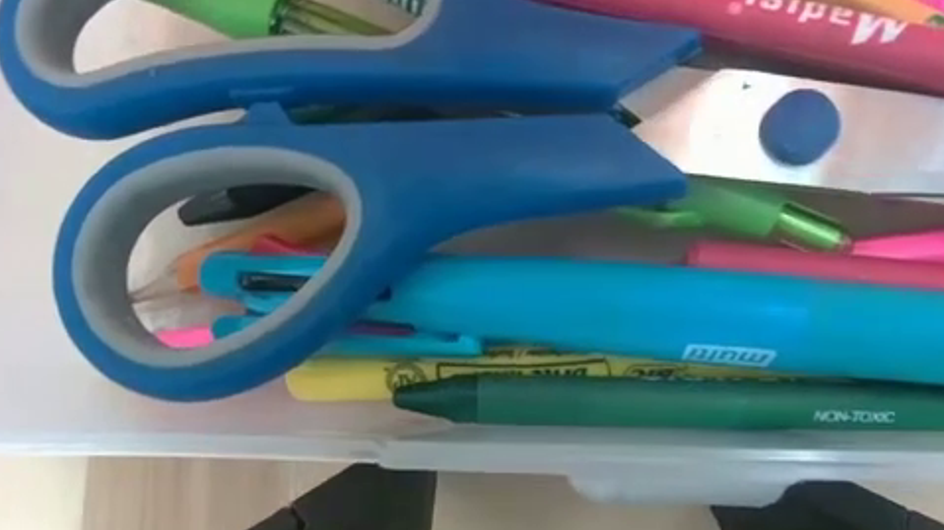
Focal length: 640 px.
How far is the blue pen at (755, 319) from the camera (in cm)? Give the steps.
Physical size ~ 1.1 cm
Edge pixels: (752, 364), (760, 274)
Size in pixels = sqrt((760 - 752)**2 + (364 - 274)**2) = 90 px
Depth = focal length * physical size / size in pixels = 640 * 1.1 / 90 = 7.8 cm
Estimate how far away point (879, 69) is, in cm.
8.5
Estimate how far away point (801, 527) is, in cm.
8.0
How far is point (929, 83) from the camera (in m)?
0.09
